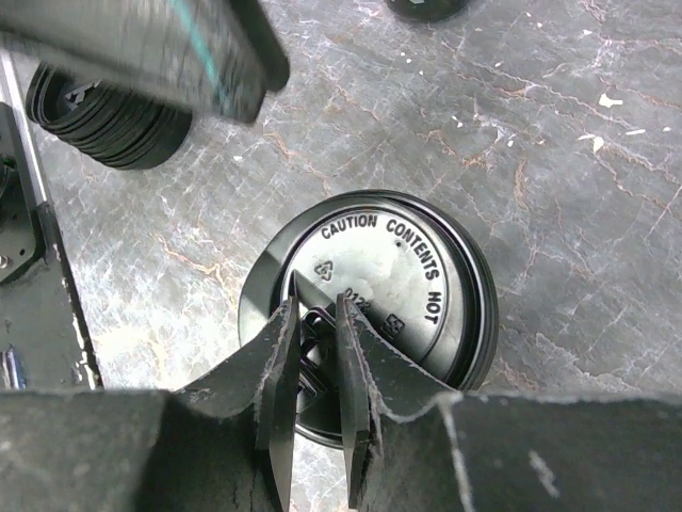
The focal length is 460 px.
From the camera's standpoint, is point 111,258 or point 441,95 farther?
point 111,258

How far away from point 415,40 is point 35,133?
14.09 inches

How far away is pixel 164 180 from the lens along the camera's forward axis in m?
0.343

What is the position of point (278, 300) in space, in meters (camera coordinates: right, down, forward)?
(-0.022, 0.015, 0.159)

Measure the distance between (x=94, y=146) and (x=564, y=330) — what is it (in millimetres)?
310

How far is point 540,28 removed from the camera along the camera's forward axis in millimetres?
272

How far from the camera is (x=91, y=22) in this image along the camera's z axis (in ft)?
0.348

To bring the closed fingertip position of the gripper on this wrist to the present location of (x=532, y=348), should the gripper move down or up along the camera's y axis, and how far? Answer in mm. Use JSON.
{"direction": "down", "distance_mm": 27}

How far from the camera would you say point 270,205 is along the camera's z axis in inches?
11.89

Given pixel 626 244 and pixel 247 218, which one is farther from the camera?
pixel 247 218

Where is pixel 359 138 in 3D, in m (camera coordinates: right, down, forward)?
(0.012, -0.075, 0.293)

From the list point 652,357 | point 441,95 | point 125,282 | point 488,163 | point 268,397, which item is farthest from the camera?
point 125,282

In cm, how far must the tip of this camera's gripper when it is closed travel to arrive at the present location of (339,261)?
1.9

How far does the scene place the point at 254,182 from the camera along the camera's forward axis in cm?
31.2

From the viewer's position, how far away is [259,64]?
4.67 inches

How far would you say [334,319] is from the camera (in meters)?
0.152

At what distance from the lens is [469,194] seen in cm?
25.7

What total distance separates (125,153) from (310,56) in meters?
0.149

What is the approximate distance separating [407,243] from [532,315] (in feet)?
0.365

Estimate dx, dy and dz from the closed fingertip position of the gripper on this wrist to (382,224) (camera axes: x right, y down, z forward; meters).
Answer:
(0.021, -0.028, 0.006)

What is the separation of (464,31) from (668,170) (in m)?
0.142

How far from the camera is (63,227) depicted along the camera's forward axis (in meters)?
0.367

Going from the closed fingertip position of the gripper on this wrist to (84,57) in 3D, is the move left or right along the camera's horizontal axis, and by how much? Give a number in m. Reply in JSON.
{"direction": "left", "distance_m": 0.055}

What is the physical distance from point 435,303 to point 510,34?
0.212m

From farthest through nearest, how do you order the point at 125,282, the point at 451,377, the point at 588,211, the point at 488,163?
1. the point at 125,282
2. the point at 488,163
3. the point at 588,211
4. the point at 451,377

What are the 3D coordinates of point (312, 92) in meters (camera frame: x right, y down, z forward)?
(-0.020, -0.113, 0.318)
